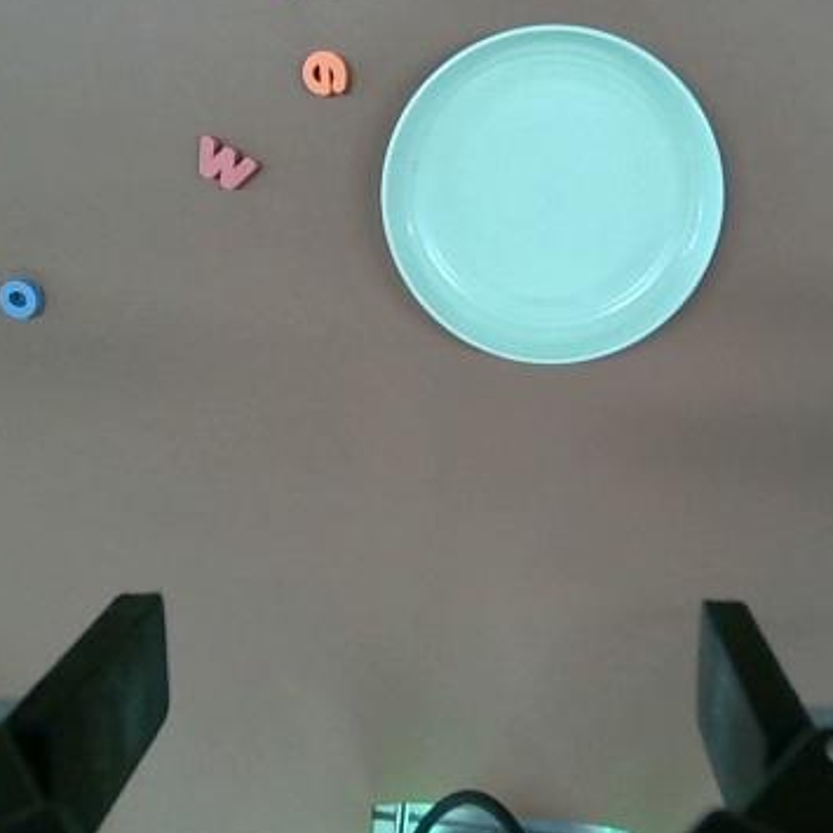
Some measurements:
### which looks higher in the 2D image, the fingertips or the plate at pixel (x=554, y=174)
the plate at pixel (x=554, y=174)

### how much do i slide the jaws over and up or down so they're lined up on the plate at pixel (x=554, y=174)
right by 4.7 cm; up by 8.4 cm

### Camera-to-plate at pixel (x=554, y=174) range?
54.3 cm

